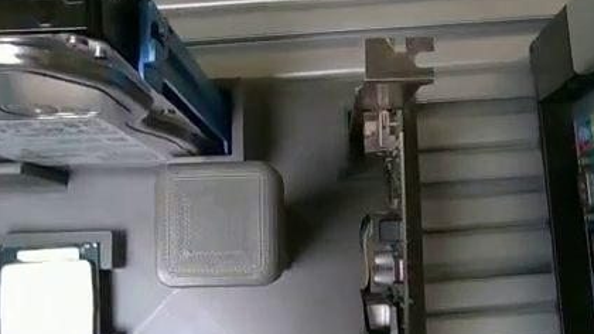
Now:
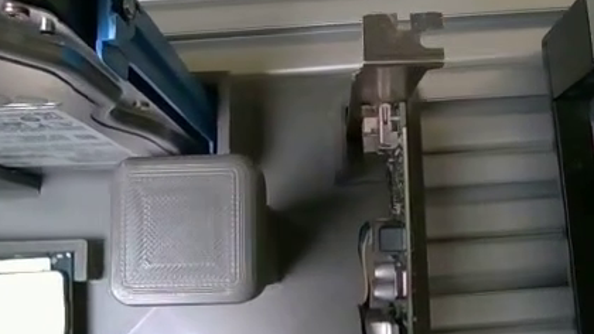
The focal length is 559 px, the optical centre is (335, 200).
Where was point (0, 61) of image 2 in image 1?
[57, 81]
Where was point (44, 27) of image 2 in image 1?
[98, 54]
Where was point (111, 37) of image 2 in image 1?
[151, 59]
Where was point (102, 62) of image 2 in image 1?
[142, 80]
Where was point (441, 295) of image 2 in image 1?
[435, 281]
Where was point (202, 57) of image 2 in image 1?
[215, 62]
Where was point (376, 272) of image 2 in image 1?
[376, 260]
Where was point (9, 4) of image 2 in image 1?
[72, 37]
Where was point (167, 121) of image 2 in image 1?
[189, 125]
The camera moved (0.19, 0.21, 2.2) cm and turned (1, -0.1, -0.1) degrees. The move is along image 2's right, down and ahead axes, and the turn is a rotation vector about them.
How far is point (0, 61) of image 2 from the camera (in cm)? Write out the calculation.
Same point in image 1: (57, 81)
Lens distortion: small
Corrected for the turn = (57, 81) rotated by (-1, 0.1, 0.1) degrees = (59, 91)
Disparity in x = 59 - 0 = 59 px
Pixels from centre = 59 - 335 = -276 px
Depth = (focal length × move right - pixels from centre × move ahead) / disparity = (559 × 0.19 - (-276) × 2.2) / 59 = (106.21 - (-607.2)) / 59 = 713.41 / 59 = 12.1 cm
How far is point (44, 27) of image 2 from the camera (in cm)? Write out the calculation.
Same point in image 1: (98, 54)
Lens distortion: small
Corrected for the turn = (98, 54) rotated by (-1, 0.1, 0.1) degrees = (100, 64)
Disparity in x = 100 - 44 = 56 px
Pixels from centre = 100 - 335 = -235 px
Depth = (focal length × move right - pixels from centre × move ahead) / disparity = (559 × 0.19 - (-235) × 2.2) / 56 = (106.21 - (-517)) / 56 = 623.21 / 56 = 11.1 cm
